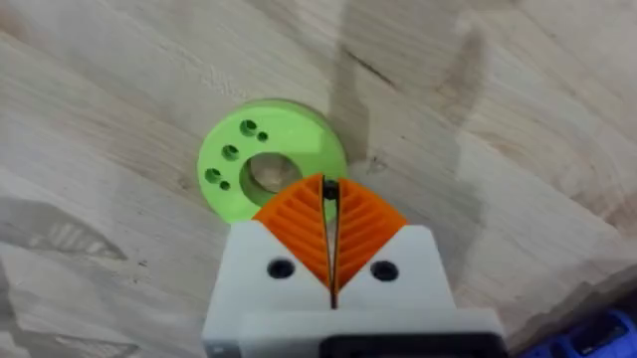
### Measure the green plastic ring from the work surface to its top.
Around 2.0 cm

